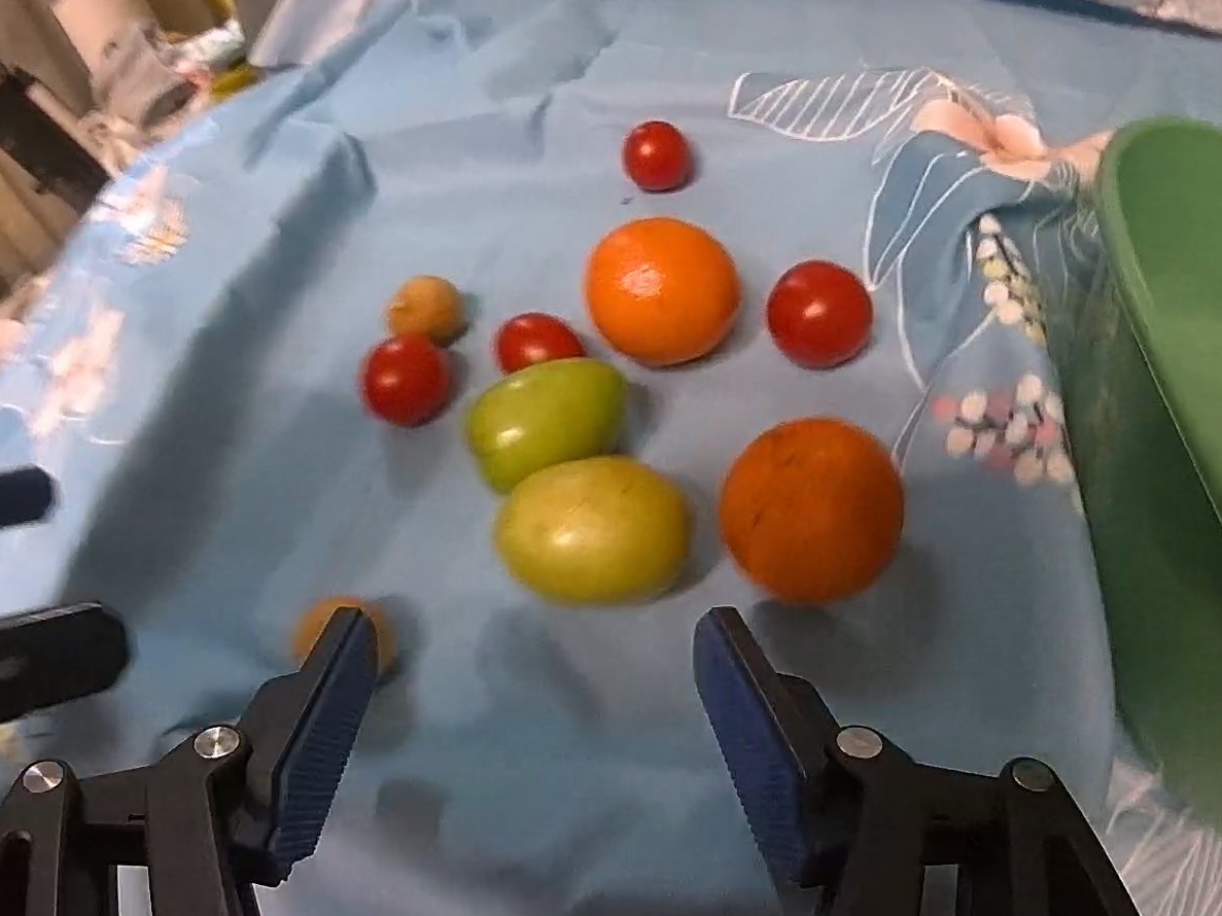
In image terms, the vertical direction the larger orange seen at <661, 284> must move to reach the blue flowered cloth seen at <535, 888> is down.
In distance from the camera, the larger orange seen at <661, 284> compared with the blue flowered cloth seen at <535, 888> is farther.
